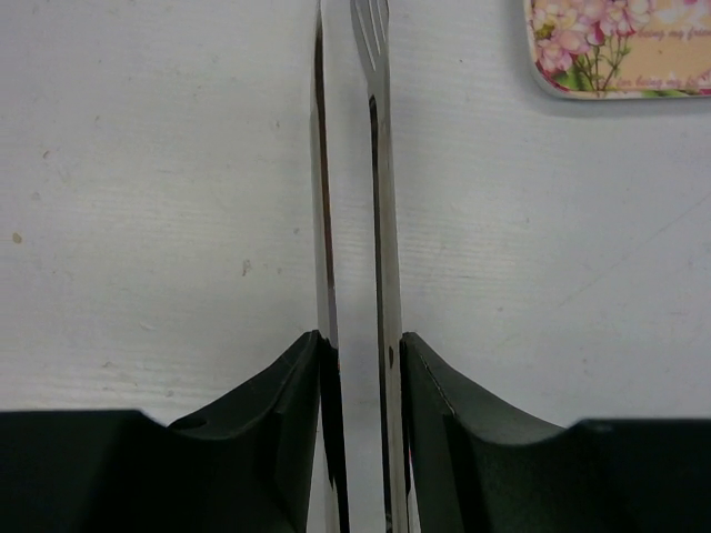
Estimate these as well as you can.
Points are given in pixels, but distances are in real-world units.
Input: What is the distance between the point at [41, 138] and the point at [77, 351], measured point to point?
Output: 10 cm.
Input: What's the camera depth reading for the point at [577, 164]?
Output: 20 cm.
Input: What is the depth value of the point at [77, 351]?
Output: 19 cm.
